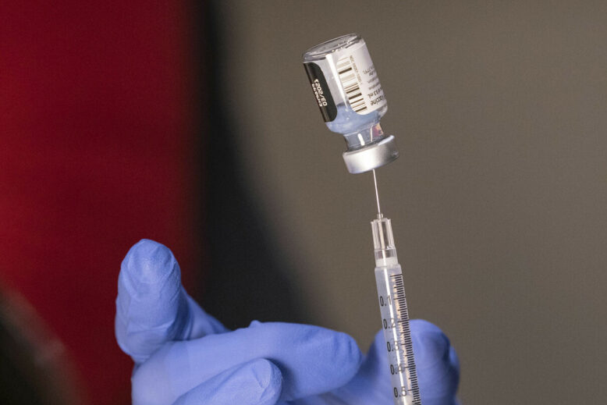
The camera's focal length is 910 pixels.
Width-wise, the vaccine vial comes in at 17 mm.
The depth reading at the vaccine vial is 229 mm.
